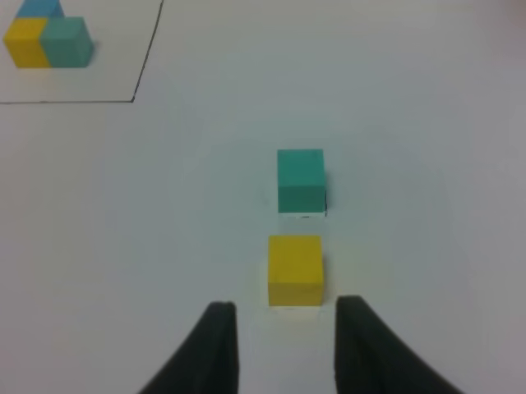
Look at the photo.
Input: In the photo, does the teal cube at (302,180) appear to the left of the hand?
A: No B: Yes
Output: A: No
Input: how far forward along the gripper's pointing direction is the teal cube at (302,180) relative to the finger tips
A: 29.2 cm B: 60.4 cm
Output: A: 29.2 cm
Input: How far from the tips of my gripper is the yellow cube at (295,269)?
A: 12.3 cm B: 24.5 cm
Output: B: 24.5 cm
